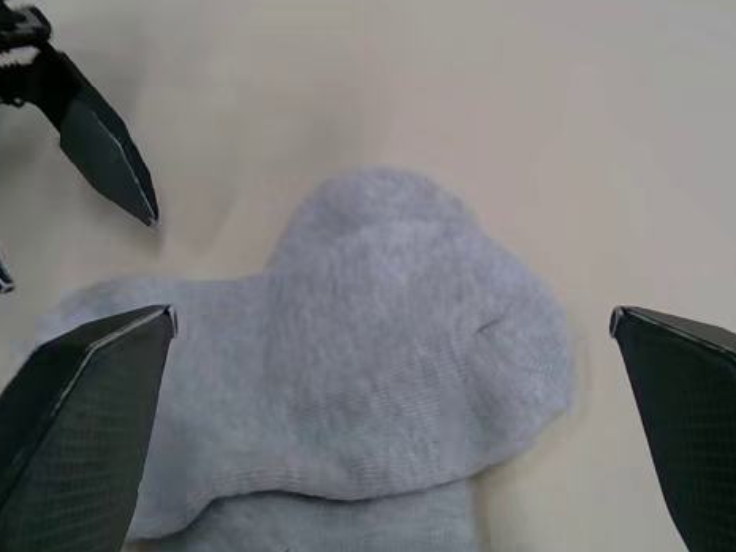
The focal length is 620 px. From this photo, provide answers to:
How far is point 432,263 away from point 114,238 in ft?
0.418

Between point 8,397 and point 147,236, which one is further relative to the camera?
point 147,236

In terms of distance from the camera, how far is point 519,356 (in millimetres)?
178

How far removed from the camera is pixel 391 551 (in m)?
0.157

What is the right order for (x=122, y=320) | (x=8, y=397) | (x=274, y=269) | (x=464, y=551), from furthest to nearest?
(x=274, y=269) → (x=464, y=551) → (x=122, y=320) → (x=8, y=397)

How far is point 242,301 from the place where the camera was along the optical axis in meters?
0.210

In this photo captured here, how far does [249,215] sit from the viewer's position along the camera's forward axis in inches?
9.36

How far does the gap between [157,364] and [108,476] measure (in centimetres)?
2.3

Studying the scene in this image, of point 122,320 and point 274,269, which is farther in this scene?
point 274,269

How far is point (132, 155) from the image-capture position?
23.1cm

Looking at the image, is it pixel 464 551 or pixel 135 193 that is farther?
pixel 135 193

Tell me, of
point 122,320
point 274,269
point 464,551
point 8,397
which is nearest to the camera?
point 8,397

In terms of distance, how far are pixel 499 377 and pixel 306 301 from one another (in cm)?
6.7

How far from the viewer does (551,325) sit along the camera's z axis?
0.598ft

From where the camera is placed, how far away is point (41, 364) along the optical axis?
2.87 inches

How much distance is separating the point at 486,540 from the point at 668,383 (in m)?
0.086

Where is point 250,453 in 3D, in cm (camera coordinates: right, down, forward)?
(-3.3, 5.0, 17.6)

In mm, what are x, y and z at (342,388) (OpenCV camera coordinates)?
(-7, 33, 181)

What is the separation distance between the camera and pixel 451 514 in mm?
160

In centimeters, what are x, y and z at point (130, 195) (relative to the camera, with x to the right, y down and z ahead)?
(-8.9, -3.0, 23.2)

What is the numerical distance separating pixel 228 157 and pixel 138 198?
1.85 inches

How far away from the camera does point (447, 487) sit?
16.4 centimetres

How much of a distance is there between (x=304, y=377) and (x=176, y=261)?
0.076 meters
